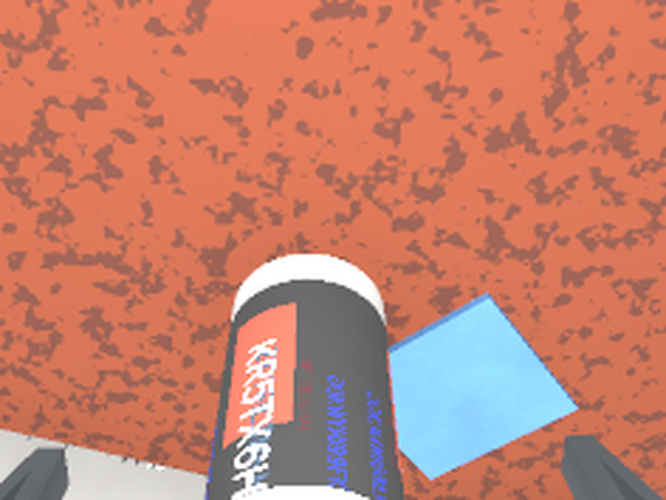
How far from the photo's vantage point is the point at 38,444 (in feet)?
1.054

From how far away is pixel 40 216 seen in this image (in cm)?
26.7

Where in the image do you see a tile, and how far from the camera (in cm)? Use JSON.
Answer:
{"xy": [469, 388], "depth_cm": 30.8}

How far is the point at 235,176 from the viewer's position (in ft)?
0.852

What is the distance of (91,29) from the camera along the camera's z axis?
23.3 cm

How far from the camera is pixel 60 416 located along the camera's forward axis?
12.55 inches

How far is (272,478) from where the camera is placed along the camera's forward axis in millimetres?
195

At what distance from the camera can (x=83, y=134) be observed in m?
0.251
